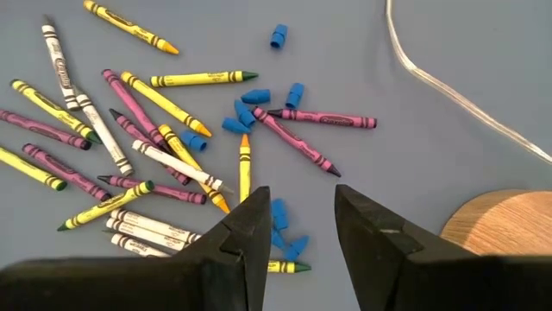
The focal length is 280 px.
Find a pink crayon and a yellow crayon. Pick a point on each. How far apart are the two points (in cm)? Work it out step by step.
Pink crayon: at (316, 117), depth: about 23.5 cm
Yellow crayon: at (148, 92), depth: about 23.5 cm
Difference across the image: about 14.3 cm
Depth difference = 23.5 - 23.5 = 0.0 cm
Straight-line distance = sqrt(difference across the image^2 + depth difference^2) = sqrt(14.3^2 + 0.0^2) = 14.3 cm
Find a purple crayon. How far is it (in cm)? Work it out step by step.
Location: (263, 117)
Opposite edges: (254, 109), (340, 176)
Size in the image = sqrt((340 - 254)^2 + (176 - 109)^2) = 109 px
Physical size: about 9.0 cm
Distance from the camera = focal length * physical size / size in the image = 280 * 9.0 / 109 = 23.1 cm
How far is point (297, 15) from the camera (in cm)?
24.9
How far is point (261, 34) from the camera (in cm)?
24.8
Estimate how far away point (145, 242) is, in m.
0.23
